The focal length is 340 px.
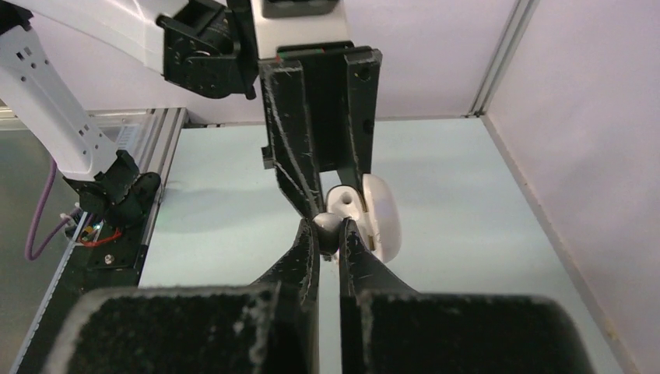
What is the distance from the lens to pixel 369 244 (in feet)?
0.607

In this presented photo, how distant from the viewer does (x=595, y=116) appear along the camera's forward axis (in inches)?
20.78

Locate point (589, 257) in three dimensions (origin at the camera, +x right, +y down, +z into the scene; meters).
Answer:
(0.425, 0.114, 0.548)

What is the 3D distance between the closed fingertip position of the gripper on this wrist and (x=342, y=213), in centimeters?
4.9

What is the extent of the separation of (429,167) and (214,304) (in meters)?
0.705

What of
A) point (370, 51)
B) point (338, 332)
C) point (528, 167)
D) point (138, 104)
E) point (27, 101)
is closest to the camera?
point (338, 332)

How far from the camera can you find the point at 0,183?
0.635m

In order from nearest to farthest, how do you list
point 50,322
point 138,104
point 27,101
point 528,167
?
1. point 27,101
2. point 50,322
3. point 528,167
4. point 138,104

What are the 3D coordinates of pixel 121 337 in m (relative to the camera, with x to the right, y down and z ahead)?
(-0.020, 0.014, 0.032)

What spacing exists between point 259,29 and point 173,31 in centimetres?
11.8

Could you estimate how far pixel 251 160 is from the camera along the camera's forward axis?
69.9 cm

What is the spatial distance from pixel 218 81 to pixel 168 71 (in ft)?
0.149

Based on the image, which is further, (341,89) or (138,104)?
(138,104)

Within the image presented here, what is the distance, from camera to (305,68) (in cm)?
20.2

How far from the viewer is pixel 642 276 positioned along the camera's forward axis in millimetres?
464

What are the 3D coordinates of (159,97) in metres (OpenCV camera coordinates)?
(-0.404, -0.211, 0.775)

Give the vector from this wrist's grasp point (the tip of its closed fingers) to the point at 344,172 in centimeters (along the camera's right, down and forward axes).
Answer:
(0.9, -2.9, 9.4)

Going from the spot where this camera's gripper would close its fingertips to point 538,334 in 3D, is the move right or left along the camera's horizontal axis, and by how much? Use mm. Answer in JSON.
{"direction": "right", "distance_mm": 20}

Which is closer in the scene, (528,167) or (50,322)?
(50,322)

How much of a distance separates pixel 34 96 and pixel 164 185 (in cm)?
28.7

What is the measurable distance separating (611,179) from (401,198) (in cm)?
32.6

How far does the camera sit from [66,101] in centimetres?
41.5

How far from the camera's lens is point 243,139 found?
2.424 feet

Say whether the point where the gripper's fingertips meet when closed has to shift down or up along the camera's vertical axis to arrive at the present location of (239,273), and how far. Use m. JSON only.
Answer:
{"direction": "down", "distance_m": 0.121}

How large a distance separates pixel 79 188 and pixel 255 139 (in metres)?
0.341

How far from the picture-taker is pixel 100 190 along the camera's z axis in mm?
488

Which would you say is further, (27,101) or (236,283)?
(236,283)
